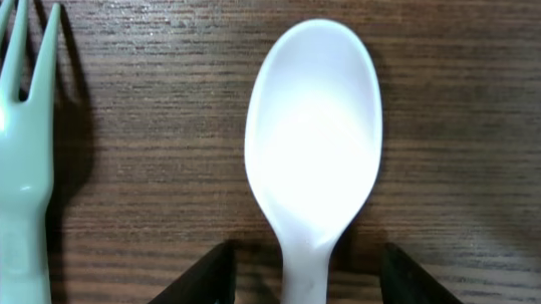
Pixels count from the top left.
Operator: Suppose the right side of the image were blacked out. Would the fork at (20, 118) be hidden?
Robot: no
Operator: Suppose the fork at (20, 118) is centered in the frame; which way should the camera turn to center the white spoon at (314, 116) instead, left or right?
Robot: right
